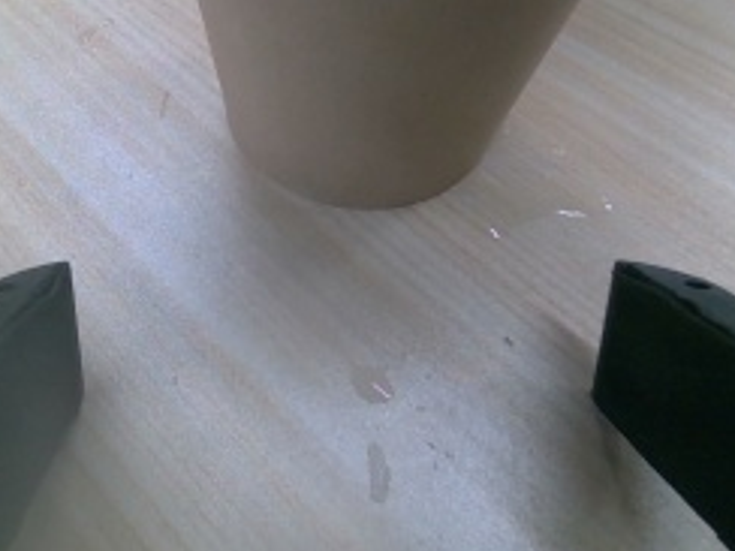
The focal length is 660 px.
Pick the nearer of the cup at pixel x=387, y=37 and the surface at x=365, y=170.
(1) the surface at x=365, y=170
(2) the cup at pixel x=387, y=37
(2) the cup at pixel x=387, y=37
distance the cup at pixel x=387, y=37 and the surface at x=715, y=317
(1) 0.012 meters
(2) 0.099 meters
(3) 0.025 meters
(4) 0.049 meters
(4) 0.049 meters
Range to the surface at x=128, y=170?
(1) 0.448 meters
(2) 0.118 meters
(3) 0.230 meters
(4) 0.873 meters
(2) 0.118 meters
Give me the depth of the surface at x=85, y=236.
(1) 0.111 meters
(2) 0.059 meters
(1) 0.111 meters
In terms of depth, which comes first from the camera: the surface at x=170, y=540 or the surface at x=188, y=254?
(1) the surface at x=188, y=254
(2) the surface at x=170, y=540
(2) the surface at x=170, y=540
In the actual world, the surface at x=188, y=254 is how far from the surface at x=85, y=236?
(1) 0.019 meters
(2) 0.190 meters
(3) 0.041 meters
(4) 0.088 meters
(1) 0.019 meters
